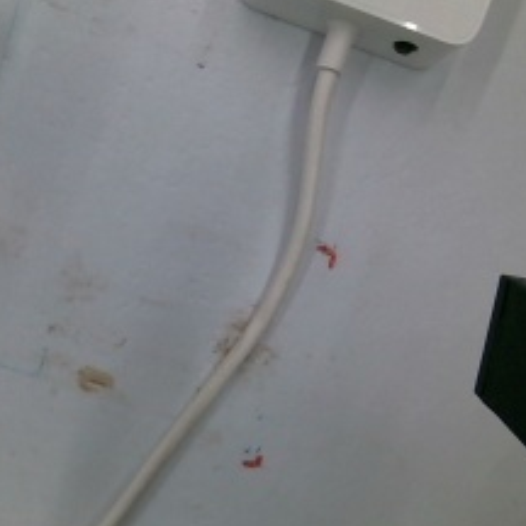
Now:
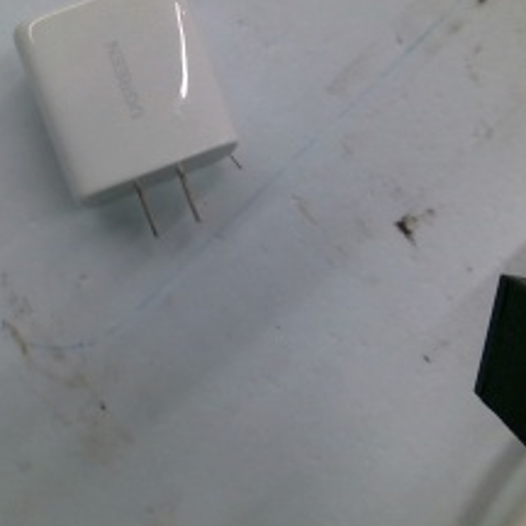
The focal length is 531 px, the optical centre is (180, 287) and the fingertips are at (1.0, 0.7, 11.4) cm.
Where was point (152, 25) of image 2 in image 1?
out of view
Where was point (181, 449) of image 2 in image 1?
[62, 219]
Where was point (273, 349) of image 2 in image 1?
[87, 117]
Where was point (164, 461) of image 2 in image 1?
[55, 234]
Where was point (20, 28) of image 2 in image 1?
out of view
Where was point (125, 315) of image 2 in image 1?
out of view
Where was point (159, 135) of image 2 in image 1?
out of view
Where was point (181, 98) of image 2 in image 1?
out of view
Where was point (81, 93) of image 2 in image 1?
out of view
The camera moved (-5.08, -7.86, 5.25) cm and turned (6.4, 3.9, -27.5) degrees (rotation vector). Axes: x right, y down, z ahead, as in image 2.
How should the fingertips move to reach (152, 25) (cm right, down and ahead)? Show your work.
Same point in image 1: out of view, so can't triangulate
Depth by eye: about 13.5 cm
Right of the camera = (x - centre x) * depth / focal length = (152 - 180) * 13.5 / 531 = -0.7 cm
Down from the camera = (y - centre y) * depth / focal length = (25 - 287) * 13.5 / 531 = -6.7 cm
Offset = (right, down, depth) - fingertips = (-0.7, -6.7, 13.5) - (1.0, 0.7, 11.4) = (-1.7, -7.4, 2.1) cm
Would closing now pinch that exact spot? no
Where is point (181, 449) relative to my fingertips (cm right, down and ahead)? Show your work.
Same point in image 1: (62, 219)
Lens distortion: small
Corrected for the turn = (62, 219) rotated by (-6.4, -3.9, 27.5) degrees = (58, 221)
Disparity in y = 221 - 449 = -228 px
Pixels from centre = 221 - 287 = -66 px
Depth = (focal length * move down - pixels from centre * move ahead) / disparity = (531 * (-7.86) - (-66) * 5.25) / (-228) = (-4173.66 - (-346.5)) / (-228) = -3827.16 / (-228) = 16.8 cm
Right of the camera = (x - centre x) * depth / focal length = (181 - 180) * 16.8 / 531 = 0.0 cm
Down from the camera = (y - centre y) * depth / focal length = (449 - 287) * 16.8 / 531 = 5.1 cm
Offset = (right, down, depth) - fingertips = (0.0, 5.1, 16.8) - (1.0, 0.7, 11.4) = (-1.0, 4.4, 5.4) cm
Would closing now pinch that exact spot? no
